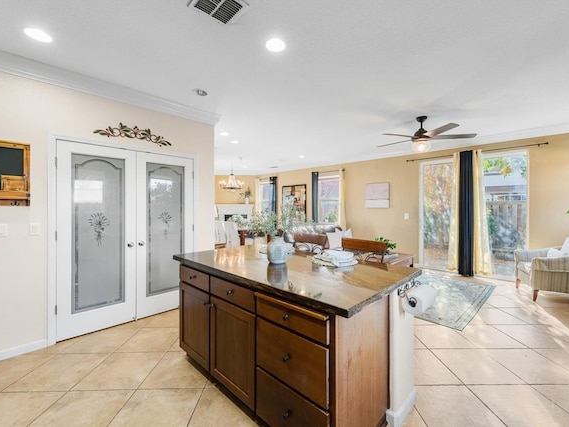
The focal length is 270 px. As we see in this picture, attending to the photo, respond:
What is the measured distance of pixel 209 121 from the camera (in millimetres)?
3795

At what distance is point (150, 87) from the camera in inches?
116

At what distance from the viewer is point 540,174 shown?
436 cm

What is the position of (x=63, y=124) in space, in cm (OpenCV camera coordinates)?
(-222, -90, 272)

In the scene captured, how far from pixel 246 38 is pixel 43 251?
107 inches

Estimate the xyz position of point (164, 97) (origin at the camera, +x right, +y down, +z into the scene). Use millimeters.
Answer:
(-1435, -1391, 3211)

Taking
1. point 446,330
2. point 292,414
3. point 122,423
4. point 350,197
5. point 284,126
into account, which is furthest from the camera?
point 350,197

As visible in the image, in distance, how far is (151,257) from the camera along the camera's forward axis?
334cm

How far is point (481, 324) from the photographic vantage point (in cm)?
307

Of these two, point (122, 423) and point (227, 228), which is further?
point (227, 228)

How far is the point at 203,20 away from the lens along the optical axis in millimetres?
1896

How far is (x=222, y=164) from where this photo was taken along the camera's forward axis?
8144 millimetres

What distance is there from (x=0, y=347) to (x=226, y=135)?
3889 millimetres

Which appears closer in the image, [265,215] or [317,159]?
[265,215]

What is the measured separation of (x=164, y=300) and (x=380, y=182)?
5163 millimetres

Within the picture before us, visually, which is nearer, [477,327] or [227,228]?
[477,327]

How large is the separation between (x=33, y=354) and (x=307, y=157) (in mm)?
6048

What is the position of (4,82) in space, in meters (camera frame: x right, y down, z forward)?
(-2.49, -1.17, 2.42)

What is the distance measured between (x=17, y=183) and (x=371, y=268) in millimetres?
3189

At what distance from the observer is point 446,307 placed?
11.7ft

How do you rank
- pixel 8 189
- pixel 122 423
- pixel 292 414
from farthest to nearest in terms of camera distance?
pixel 8 189
pixel 122 423
pixel 292 414

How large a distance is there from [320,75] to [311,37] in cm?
61

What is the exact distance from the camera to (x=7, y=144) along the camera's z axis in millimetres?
2417
